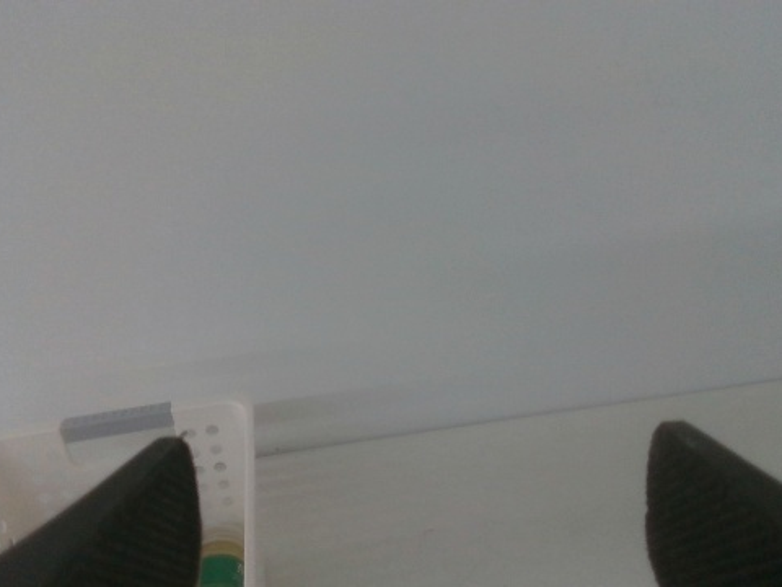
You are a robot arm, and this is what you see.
Measured left/right from the fingertips, the dustbin at (228, 449) sits 12.5 cm left.
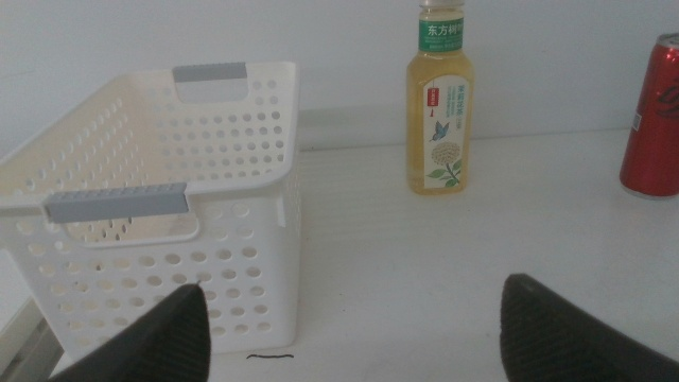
Measured left/right from the fingertips, the dustbin at (159, 212) sits 9.9 cm left.
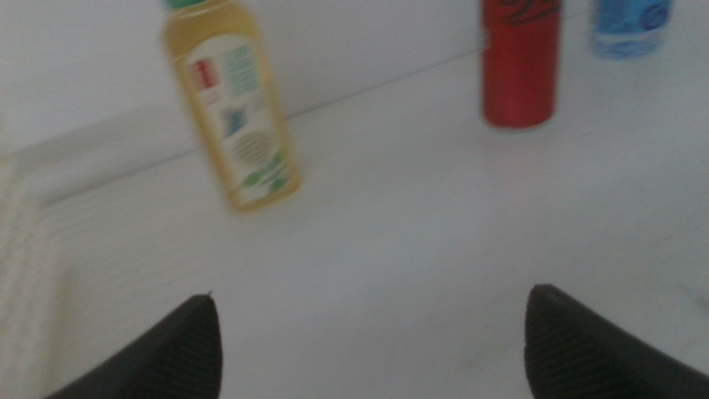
Measured left/right from the fingertips, the tea bottle at (230, 105) sits 8.7 cm left.
